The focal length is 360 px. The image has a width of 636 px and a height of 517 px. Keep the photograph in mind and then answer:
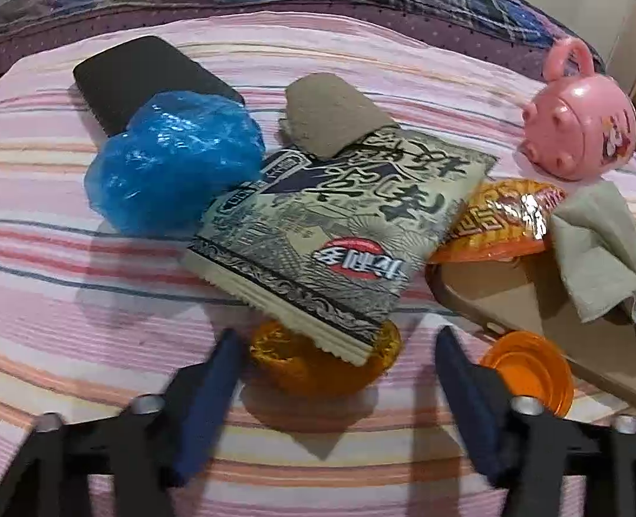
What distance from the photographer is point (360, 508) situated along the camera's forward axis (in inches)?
3.60

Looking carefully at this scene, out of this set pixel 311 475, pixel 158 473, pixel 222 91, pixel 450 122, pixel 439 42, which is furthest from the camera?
pixel 439 42

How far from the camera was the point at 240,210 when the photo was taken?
0.14 meters

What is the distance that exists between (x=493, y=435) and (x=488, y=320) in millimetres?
76

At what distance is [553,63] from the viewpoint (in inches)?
6.91

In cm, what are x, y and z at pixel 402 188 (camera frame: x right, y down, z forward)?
(3.0, -2.5, 12.6)

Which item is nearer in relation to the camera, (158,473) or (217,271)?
(158,473)

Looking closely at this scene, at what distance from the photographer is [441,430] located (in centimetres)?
10.9

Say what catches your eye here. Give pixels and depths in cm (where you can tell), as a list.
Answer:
- striped bed [12,282]
- snack bag [336,223]: 11.9 cm
- amber cup [313,364]: 10.4 cm
- grey scrap [330,117]: 16.7 cm

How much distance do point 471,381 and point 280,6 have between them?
2.410ft

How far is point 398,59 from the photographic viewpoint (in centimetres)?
26.0

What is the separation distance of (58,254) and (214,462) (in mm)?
113

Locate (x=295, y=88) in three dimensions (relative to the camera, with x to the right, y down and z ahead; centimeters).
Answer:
(-1.3, -8.9, 17.7)

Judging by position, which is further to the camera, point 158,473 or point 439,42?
point 439,42

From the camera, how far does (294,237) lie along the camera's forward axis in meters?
0.12

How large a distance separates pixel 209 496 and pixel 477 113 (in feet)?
0.90

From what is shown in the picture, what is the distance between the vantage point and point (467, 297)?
0.455 ft

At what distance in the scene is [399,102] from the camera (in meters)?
0.23
